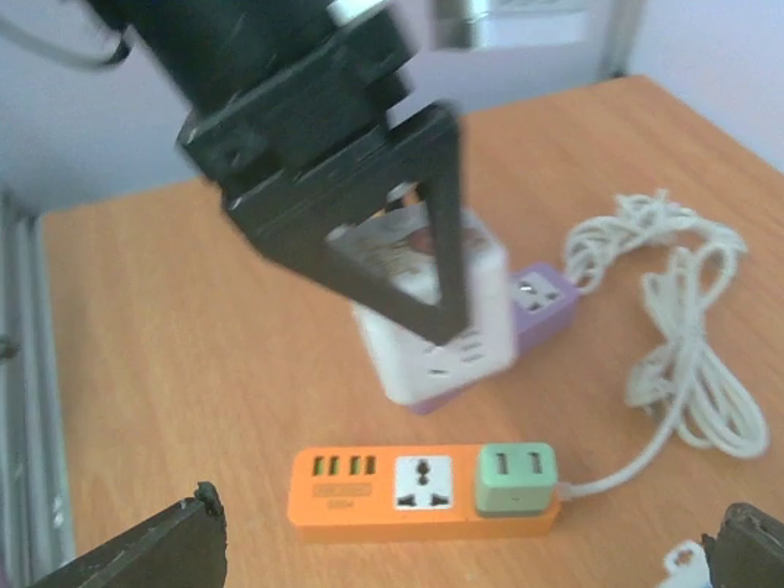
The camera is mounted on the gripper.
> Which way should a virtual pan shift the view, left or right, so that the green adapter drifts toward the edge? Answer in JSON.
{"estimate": "left"}
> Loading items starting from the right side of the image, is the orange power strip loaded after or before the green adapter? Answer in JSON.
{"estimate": "after"}
